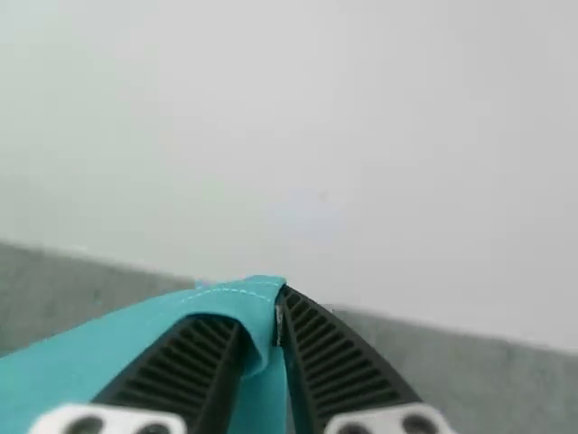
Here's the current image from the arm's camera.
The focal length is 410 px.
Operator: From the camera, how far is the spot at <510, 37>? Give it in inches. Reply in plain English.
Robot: The spot at <510, 37> lies at roughly 10.6 inches from the camera.
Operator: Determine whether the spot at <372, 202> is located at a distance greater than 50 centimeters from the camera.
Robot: Nope
